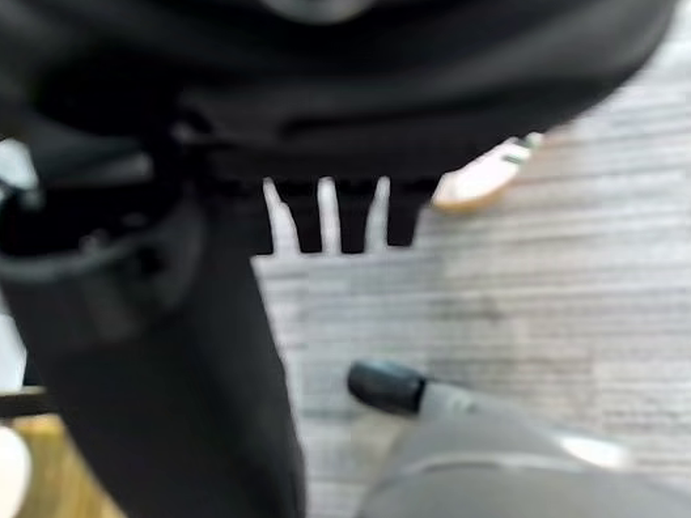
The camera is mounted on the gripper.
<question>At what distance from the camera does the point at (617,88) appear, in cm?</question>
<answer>6.7 centimetres.</answer>
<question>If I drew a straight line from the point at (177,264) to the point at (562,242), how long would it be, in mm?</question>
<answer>580 millimetres.</answer>
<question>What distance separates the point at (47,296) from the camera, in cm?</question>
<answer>6.7 centimetres.</answer>
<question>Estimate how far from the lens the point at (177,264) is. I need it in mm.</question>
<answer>75 millimetres.</answer>
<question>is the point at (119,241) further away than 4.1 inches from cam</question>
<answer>No.</answer>
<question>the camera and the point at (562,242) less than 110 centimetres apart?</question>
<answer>Yes.</answer>
